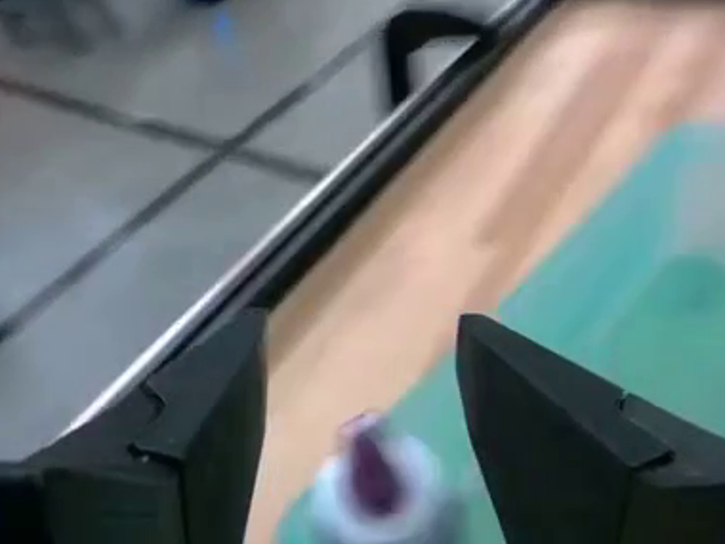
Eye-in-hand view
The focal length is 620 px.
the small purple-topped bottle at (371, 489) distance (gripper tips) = 4.4 centimeters
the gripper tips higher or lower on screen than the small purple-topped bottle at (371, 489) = higher
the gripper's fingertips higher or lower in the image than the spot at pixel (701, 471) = higher
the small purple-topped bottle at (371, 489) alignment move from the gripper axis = right: 0.1 centimeters and down: 4.3 centimeters
